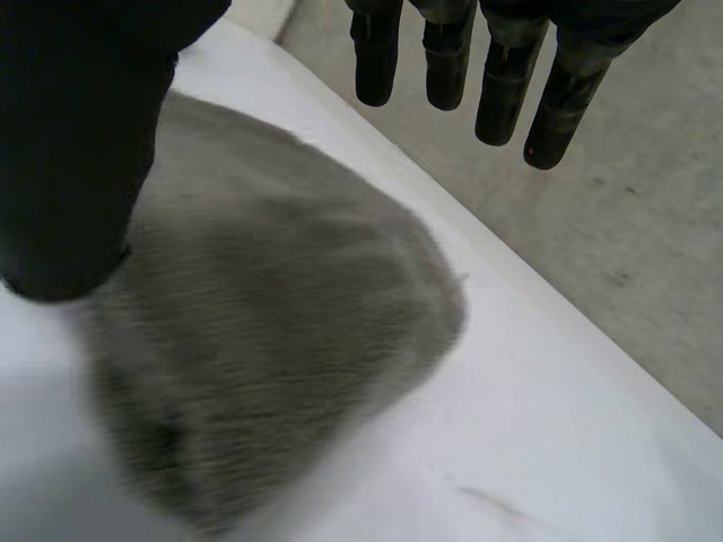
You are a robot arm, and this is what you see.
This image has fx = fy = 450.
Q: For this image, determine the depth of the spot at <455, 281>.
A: From the lens, the spot at <455, 281> is about 41.9 cm away.
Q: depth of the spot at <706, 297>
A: In this image, the depth of the spot at <706, 297> is roughly 56.2 cm.
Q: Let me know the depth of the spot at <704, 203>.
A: Looking through the camera, the spot at <704, 203> is about 55.6 cm away.
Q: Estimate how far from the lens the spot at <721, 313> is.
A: The z-distance from the camera to the spot at <721, 313> is 55.5 cm.
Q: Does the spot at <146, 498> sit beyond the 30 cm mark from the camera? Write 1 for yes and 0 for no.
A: 0
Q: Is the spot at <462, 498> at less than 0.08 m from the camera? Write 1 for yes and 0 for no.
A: 0
